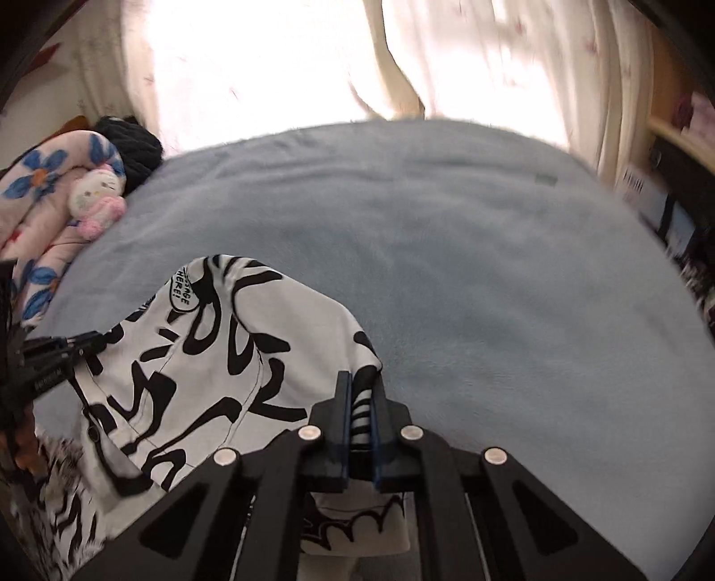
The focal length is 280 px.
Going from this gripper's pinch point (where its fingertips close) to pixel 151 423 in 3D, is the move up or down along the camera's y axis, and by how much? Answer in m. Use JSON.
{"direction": "down", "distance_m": 0.038}

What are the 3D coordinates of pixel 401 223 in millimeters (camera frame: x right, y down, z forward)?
(51, -100, 308)

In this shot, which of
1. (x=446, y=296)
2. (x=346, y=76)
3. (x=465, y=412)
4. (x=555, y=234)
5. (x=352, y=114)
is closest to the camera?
(x=465, y=412)

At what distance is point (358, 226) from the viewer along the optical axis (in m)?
0.311

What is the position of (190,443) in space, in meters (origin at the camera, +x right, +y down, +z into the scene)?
(-0.099, 0.080, 0.125)

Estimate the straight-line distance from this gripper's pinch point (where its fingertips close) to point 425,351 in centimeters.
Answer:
9.7

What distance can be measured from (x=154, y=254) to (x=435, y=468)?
46.7cm

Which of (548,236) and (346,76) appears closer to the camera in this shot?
(548,236)

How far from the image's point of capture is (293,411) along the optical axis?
13.0cm

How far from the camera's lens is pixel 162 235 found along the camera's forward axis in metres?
0.376

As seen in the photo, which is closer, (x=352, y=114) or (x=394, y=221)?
(x=394, y=221)

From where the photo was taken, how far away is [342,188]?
1.233ft

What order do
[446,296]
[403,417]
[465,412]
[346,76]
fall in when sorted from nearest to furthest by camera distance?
[403,417]
[465,412]
[446,296]
[346,76]

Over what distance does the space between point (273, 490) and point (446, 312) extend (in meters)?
0.208

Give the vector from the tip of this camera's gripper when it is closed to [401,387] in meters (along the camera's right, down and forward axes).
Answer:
(0.031, 0.022, 0.065)

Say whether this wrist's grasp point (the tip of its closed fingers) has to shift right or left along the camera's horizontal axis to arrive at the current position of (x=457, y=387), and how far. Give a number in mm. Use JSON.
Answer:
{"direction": "right", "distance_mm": 73}

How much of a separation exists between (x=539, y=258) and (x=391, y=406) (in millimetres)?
273

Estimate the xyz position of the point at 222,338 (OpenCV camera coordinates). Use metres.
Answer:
(-0.084, 0.019, 0.153)

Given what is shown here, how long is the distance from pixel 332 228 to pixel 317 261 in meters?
0.057

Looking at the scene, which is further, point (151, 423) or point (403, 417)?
point (151, 423)

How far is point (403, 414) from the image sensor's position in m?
0.084

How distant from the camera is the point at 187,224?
38.2 cm

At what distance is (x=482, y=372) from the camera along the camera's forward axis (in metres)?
0.193

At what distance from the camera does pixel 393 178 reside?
385 mm

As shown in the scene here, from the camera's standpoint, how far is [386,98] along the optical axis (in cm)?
63.5

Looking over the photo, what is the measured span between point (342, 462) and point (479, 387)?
15.7cm

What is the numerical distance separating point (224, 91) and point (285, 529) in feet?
3.507
